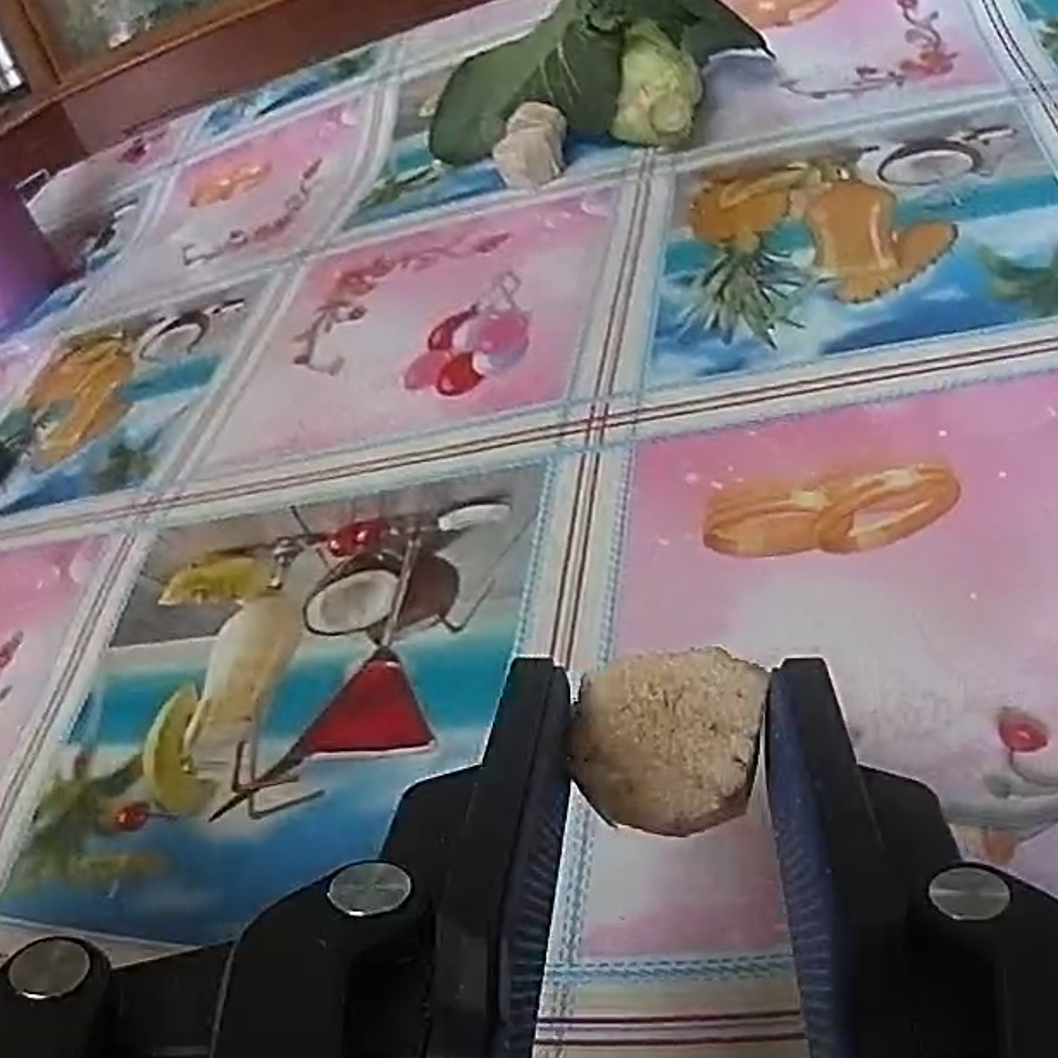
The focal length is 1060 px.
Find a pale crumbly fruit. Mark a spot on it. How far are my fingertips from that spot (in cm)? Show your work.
Where the fingertips would meet: at (664, 709), depth ~ 12.9 cm
Pale crumbly fruit: at (667, 731), depth ~ 11.9 cm
Ahead = object depth - fingertip depth = 11.9 - 12.9 = -1.0 cm
Right of the fingertips ~ 0.0 cm
Down from the fingertips ~ 0.0 cm
Total distance = sqrt(ahead**2 + right**2 + down**2) = sqrt((-1.0)**2 + 0.0**2 + 0.0**2) = 1.0 cm
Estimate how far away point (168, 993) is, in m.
0.068
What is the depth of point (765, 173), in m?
0.352
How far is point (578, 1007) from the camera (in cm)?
14.8
